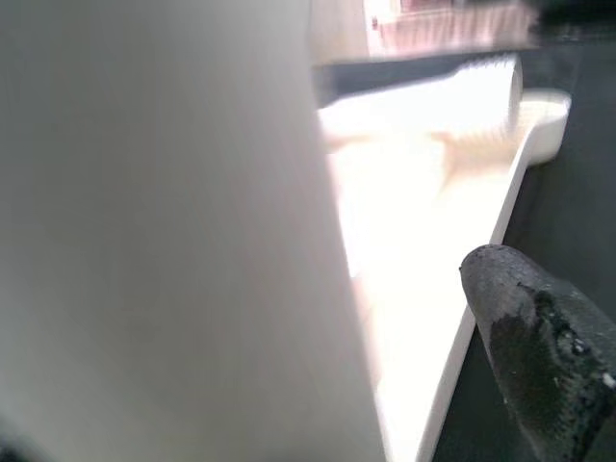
What's the depth to point (77, 386), in cm?
Answer:
10.6 centimeters
Depth-wise, the leg at (164, 241) or point (167, 291): which comes first?
Answer:
The leg at (164, 241)
Point (263, 281) and point (128, 24): which is further from the camera?
Answer:
Point (263, 281)
I want to know how far the leg at (164, 241) is from point (263, 281). Give it in cm.
Answer:
5.5 centimeters
what is distance of point (165, 250) to the camera
Give it in cm.
Answer:
7.4 centimeters
How far away from the viewer does point (228, 151) sit, in cm?
Answer:
7.5 centimeters
From this vantage point, how far off is point (193, 256), in cm?
Answer:
10.3 centimeters
